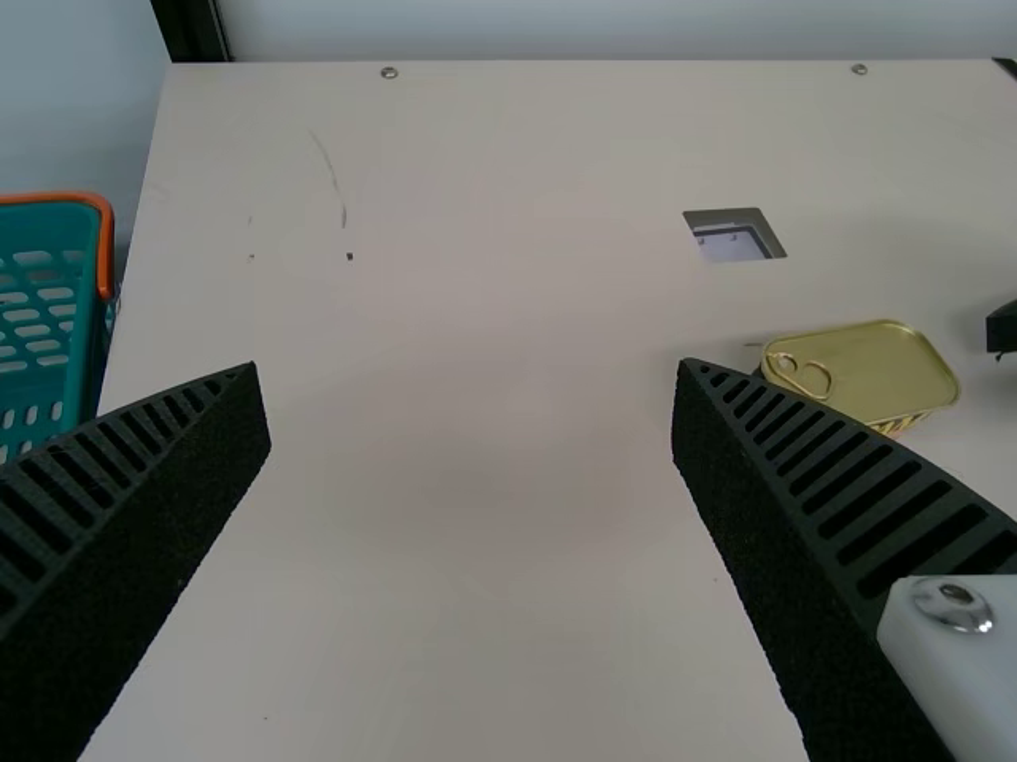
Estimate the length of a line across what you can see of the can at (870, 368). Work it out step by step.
Physical size: about 7.9 cm
Opposite edges: (797, 335), (950, 405)
Size in the image = sqrt((950 - 797)^2 + (405 - 335)^2) = 168 px
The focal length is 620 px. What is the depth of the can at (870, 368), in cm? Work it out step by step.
Depth = focal length * physical size / size in the image = 620 * 7.9 / 168 = 29.2 cm
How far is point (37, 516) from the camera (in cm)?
7.7
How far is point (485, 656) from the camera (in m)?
0.27
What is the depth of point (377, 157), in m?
0.44
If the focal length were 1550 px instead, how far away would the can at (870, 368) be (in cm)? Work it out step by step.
Depth = focal length * physical size / size in the image = 1550 * 7.9 / 168 = 72.9 cm
